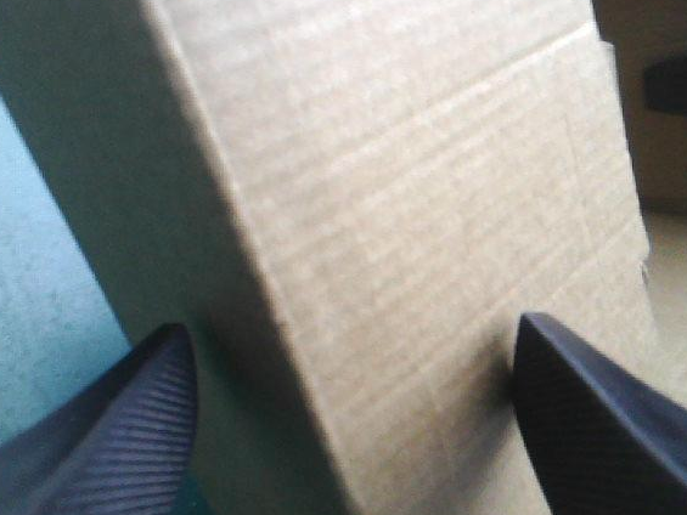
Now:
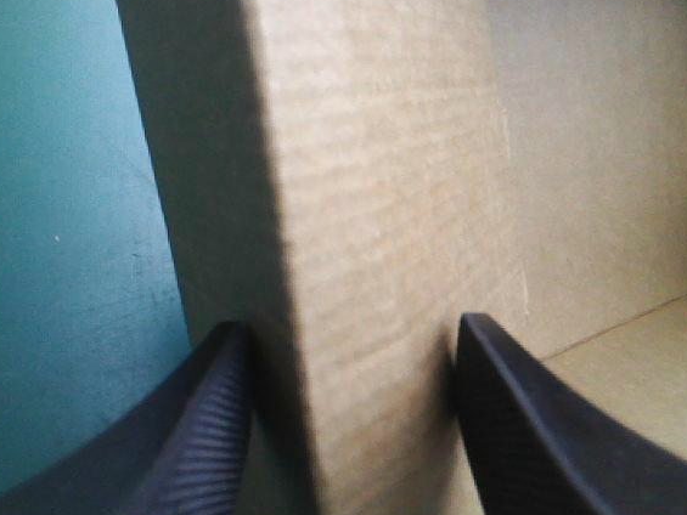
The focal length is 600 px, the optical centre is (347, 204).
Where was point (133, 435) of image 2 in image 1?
on the gripper
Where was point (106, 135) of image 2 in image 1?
out of view
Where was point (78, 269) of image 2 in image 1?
out of view
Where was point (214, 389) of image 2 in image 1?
on the gripper
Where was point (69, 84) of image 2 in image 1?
out of view
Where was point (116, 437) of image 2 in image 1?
on the gripper
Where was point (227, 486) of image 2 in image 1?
on the gripper
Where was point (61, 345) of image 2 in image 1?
out of view
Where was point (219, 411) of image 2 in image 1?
on the gripper
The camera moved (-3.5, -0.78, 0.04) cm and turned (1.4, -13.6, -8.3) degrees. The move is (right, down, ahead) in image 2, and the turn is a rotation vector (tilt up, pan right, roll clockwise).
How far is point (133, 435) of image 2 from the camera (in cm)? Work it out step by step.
Match in image 1: it moves with the camera, so can't triangulate
Estimated depth ≈ 7.8 cm
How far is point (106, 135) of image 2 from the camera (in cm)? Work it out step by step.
Match in image 1: out of view, so can't triangulate
Estimated depth ≈ 36.4 cm
